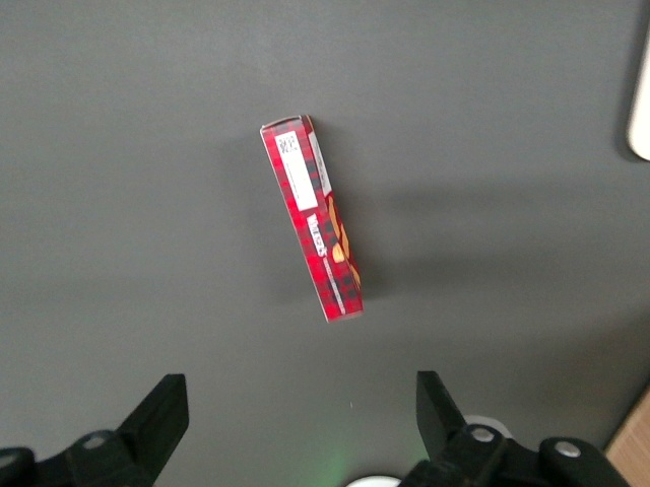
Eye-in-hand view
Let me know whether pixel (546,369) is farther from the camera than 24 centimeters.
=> Yep.
